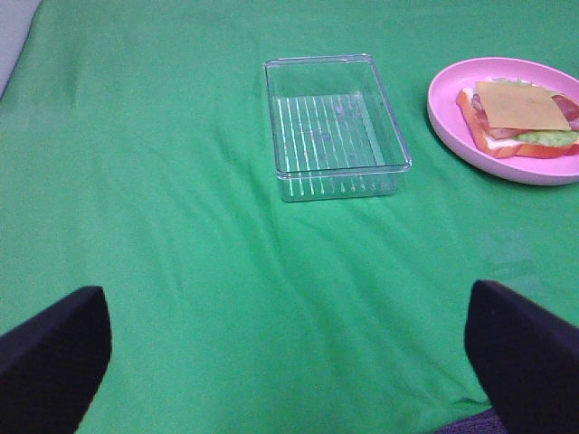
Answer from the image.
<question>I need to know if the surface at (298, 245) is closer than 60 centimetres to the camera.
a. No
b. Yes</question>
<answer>b. Yes</answer>
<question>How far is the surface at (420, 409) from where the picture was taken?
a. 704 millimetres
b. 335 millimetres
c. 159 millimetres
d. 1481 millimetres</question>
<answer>b. 335 millimetres</answer>
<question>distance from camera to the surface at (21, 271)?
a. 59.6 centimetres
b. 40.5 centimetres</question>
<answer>b. 40.5 centimetres</answer>
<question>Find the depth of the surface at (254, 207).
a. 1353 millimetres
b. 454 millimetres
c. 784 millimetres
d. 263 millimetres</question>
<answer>b. 454 millimetres</answer>
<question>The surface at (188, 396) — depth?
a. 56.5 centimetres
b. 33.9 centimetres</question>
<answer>b. 33.9 centimetres</answer>
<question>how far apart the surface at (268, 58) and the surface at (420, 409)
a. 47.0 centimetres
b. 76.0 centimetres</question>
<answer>a. 47.0 centimetres</answer>
